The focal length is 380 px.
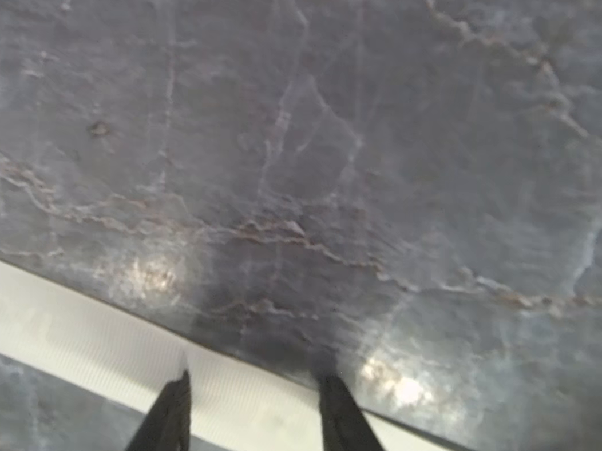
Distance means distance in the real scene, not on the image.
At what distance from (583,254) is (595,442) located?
0.048 m

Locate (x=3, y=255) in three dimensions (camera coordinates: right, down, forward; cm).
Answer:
(-7.3, 0.7, 8.6)

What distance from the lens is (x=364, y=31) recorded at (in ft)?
0.244

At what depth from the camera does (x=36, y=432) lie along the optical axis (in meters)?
0.105

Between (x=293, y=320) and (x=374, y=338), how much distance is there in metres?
0.020

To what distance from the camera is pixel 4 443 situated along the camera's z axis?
0.106 metres

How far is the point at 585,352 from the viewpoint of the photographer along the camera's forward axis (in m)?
0.101

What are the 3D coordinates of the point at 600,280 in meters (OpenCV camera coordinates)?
(0.063, 0.010, 0.095)

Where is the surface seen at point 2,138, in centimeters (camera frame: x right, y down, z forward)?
(-6.7, -1.8, 7.7)

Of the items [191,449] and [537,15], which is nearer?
[537,15]

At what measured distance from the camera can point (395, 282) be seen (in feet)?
0.306

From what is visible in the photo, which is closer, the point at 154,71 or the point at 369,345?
the point at 154,71

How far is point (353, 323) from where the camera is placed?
97 millimetres

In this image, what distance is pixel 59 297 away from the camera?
9.1cm

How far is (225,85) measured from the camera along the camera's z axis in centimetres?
7.6

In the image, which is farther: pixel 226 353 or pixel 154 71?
pixel 226 353

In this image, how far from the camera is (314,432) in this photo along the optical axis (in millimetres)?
107

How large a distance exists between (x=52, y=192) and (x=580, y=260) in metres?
0.117

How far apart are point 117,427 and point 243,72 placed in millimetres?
95

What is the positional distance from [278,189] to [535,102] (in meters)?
0.053

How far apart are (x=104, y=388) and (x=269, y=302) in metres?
0.051
